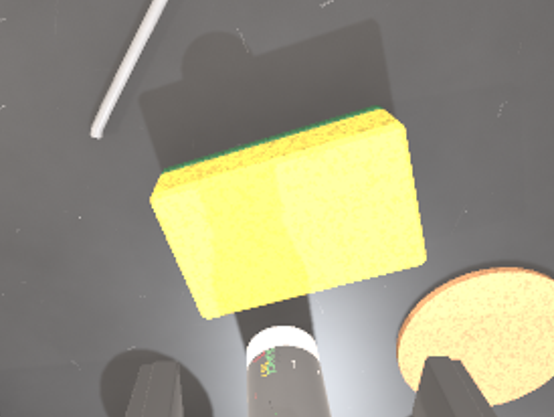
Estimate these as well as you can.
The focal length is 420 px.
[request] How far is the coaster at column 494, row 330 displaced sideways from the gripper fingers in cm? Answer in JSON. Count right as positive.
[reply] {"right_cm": 13.1}
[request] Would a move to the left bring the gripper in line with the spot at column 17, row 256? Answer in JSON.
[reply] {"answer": true}
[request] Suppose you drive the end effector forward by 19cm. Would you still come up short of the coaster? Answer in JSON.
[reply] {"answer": false}
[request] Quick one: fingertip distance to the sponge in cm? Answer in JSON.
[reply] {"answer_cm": 7.9}
